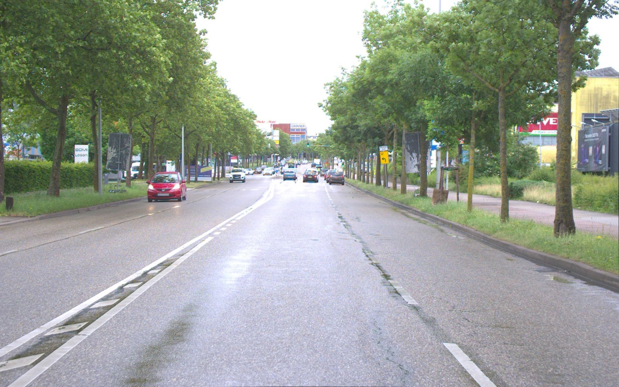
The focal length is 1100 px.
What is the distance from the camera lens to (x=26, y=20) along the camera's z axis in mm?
36426

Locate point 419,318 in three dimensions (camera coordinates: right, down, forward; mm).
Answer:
(1182, 1347, 11613)

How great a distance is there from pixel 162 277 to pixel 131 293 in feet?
6.48

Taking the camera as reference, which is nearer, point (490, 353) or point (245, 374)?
point (245, 374)

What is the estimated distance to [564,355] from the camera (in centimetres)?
963

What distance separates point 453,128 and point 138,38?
12.7m

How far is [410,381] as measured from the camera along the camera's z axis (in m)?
8.10

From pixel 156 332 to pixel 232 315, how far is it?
1542 millimetres

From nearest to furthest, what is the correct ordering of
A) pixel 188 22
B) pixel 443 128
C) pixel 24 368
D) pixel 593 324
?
pixel 24 368 → pixel 593 324 → pixel 443 128 → pixel 188 22

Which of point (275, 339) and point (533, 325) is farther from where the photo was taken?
point (533, 325)

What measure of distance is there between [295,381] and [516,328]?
12.5 ft

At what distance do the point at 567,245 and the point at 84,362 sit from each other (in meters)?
14.3

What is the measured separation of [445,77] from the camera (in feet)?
124

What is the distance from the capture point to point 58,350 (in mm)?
9136

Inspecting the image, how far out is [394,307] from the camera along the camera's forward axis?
12.7m

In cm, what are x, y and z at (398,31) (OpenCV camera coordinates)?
(439, -759, 5330)

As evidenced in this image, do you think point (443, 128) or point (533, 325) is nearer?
point (533, 325)

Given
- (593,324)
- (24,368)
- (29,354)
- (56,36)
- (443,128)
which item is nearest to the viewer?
(24,368)

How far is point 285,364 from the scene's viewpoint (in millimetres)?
8709

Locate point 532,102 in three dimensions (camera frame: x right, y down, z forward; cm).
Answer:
(765, -295, 3751)

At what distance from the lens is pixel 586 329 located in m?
11.4

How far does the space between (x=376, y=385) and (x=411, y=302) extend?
5089 millimetres

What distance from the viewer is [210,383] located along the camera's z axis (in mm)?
7921
